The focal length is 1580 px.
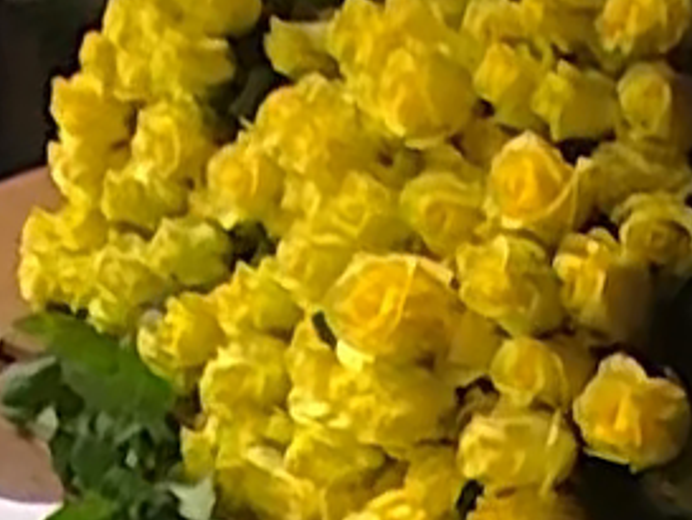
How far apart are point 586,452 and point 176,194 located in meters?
0.367

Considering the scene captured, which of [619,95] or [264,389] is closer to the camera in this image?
[619,95]

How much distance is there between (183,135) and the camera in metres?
0.919

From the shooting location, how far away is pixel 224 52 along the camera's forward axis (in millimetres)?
920

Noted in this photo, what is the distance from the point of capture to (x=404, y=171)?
78.0 centimetres

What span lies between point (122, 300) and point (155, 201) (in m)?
0.065

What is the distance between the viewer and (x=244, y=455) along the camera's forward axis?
792mm

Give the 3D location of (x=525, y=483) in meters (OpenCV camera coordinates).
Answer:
(0.073, 0.091, 0.641)

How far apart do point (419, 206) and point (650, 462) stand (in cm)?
16.7

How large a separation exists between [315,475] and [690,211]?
205 millimetres

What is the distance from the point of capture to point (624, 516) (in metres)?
0.641

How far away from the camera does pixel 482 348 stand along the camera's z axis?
0.683 metres

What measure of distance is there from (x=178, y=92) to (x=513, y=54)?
0.808 feet

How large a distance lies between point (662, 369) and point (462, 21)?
24.0cm

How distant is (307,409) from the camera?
2.466ft

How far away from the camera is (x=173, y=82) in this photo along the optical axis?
0.918m

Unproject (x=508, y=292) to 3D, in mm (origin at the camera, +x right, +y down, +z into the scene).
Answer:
(67, 14, 652)

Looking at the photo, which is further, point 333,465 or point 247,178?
point 247,178

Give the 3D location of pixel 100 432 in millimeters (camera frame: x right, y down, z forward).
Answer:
(-131, 92, 849)

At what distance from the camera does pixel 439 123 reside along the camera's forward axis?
75.9 centimetres
